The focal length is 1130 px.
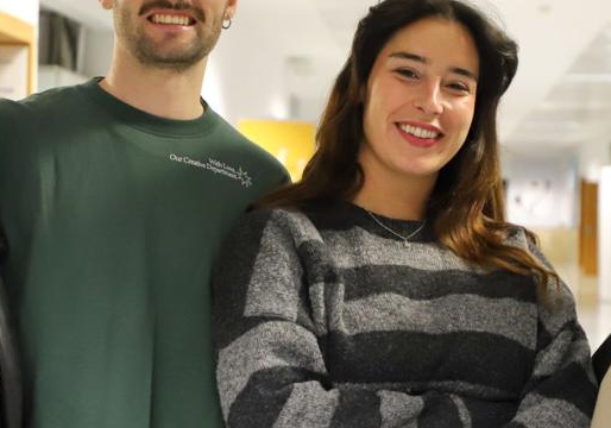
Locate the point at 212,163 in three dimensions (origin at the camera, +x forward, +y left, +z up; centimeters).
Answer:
(212, 18, 9)

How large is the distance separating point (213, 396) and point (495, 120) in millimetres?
705

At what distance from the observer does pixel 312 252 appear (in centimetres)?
182

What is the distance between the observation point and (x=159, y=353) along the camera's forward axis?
1.96m

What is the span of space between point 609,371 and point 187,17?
101cm

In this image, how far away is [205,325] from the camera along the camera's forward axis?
199 cm

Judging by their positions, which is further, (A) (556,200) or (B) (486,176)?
(A) (556,200)

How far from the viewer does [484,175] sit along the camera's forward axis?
6.68 feet

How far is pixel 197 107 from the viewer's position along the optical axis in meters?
2.24

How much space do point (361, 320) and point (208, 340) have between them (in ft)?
1.07

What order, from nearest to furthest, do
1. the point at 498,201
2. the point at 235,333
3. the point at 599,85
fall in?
the point at 235,333 → the point at 498,201 → the point at 599,85

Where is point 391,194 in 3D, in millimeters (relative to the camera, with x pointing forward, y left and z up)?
(1975, -148, 33)

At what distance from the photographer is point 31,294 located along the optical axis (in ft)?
6.40

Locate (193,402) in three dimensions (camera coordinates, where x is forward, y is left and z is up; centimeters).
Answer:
(197, 20, -33)

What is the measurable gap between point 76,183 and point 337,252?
0.51 m

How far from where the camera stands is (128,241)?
1982 millimetres

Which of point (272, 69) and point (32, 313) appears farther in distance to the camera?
point (272, 69)

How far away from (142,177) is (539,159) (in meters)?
39.4

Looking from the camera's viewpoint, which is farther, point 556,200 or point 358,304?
point 556,200

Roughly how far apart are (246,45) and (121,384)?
9.38 m

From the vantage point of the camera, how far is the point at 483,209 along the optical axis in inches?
80.6

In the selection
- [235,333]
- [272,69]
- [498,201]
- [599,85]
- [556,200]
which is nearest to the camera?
[235,333]

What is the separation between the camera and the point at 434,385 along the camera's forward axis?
1807 millimetres
